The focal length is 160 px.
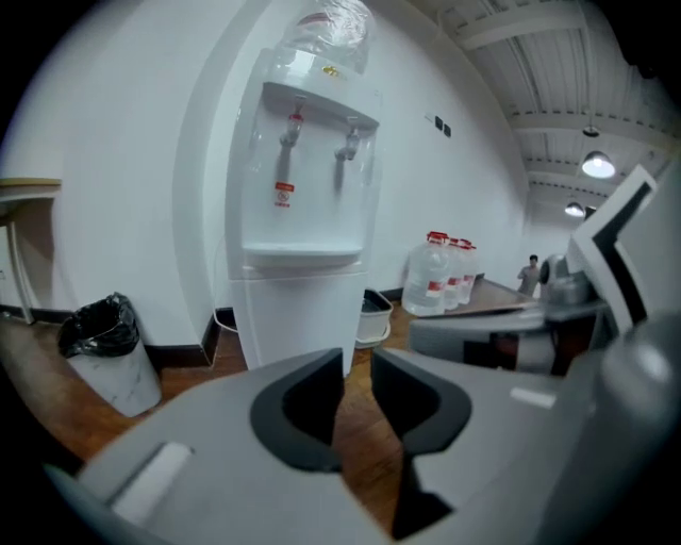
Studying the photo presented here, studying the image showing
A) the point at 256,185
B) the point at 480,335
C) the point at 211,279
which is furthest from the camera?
the point at 211,279

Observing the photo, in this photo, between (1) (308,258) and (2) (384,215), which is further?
(2) (384,215)

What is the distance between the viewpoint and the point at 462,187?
1100 mm

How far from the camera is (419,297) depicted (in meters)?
0.871

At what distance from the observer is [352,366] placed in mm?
520

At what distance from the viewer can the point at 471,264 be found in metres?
1.051

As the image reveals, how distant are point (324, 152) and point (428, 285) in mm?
827

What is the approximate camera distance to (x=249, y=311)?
267mm

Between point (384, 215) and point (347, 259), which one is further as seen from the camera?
point (384, 215)

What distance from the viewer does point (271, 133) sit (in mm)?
211

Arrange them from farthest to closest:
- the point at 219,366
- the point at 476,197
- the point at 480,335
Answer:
the point at 476,197, the point at 219,366, the point at 480,335

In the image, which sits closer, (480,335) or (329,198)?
(480,335)

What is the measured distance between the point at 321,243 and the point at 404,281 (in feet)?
2.851

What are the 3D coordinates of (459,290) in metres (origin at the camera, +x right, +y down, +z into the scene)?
(0.831, 0.133, 1.002)

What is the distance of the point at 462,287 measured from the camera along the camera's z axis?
41.12 inches

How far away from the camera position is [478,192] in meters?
1.234

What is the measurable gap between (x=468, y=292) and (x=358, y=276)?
1.232m

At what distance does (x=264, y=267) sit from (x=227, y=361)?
1.502ft

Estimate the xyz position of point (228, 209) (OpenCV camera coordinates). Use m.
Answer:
(-0.176, -0.096, 0.205)

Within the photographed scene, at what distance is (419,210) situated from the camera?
0.944 metres

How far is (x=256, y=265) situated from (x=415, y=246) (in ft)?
3.264

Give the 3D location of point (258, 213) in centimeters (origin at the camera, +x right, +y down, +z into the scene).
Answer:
(-14.5, -9.9, 24.5)

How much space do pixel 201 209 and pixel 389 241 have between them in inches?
35.67
